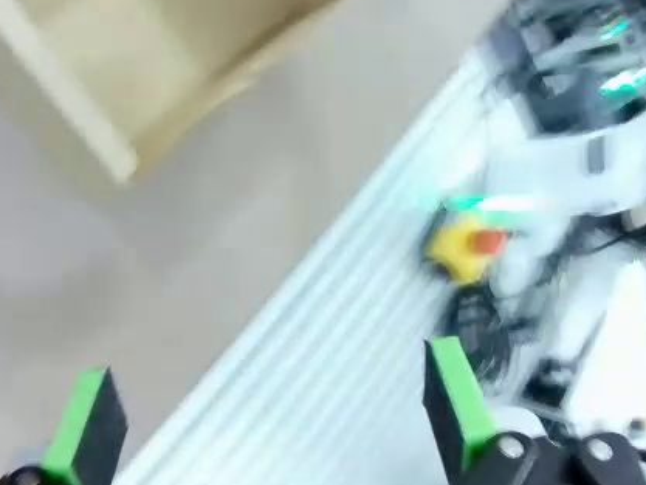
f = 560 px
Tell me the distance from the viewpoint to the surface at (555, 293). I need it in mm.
Around 970 millimetres.
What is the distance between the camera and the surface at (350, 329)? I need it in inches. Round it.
Close to 27 inches.
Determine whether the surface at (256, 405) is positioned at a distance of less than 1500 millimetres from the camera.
yes
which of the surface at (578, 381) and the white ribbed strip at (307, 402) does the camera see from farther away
Looks like the surface at (578, 381).
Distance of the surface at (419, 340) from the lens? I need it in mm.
Looks like 769 millimetres.
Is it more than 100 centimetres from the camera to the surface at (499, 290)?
no
